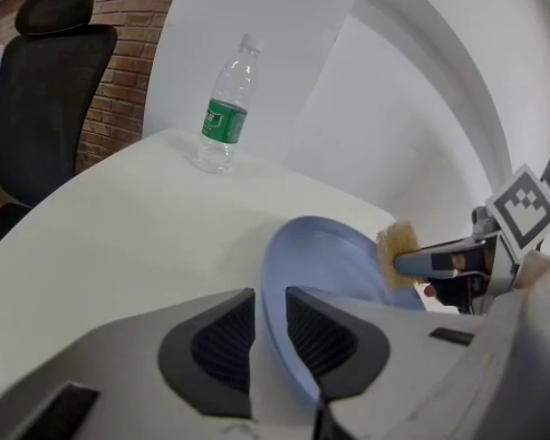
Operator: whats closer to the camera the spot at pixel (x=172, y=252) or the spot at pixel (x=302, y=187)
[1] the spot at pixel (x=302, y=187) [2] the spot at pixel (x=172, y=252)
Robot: 2
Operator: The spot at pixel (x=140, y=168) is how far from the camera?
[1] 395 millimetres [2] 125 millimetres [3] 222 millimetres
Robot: 3
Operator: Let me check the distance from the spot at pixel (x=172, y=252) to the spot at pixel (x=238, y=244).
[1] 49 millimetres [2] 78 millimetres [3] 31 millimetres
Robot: 2
